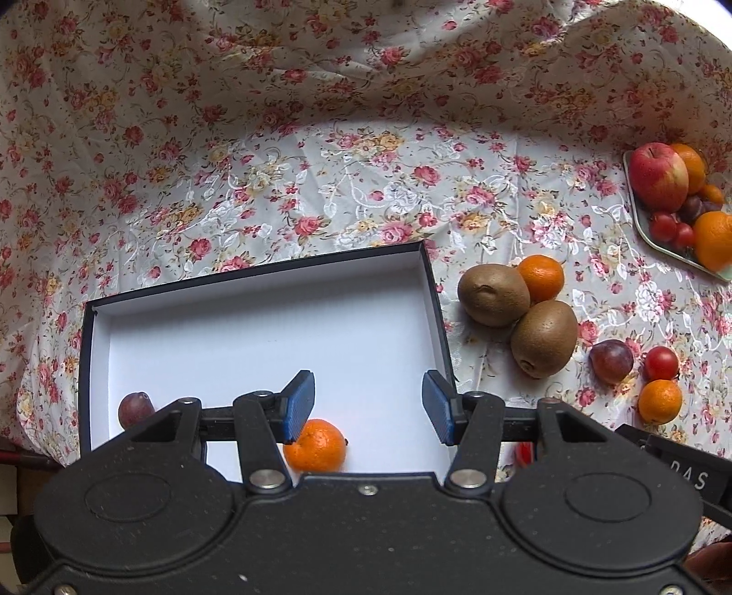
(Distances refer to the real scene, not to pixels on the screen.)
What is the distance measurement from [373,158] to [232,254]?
16.4 centimetres

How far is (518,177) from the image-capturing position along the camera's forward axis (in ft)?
0.978

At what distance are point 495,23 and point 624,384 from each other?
13.75 inches

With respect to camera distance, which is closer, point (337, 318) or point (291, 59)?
point (337, 318)

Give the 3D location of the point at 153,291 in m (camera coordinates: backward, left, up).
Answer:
(-0.245, 0.181, 0.006)

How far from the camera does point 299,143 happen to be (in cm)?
33.6

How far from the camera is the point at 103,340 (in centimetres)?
26.0

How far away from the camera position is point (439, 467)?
21.9 cm

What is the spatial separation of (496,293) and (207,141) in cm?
35.5

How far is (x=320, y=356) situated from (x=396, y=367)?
0.057m

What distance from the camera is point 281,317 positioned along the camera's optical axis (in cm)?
26.5

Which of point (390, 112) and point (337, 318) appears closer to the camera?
point (337, 318)

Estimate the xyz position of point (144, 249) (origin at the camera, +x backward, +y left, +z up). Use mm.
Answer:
(-306, 242, 52)

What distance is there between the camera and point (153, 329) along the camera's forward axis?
0.270 metres

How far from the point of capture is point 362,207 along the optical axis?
297mm

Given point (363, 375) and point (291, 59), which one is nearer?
point (363, 375)

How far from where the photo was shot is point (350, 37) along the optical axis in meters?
0.281
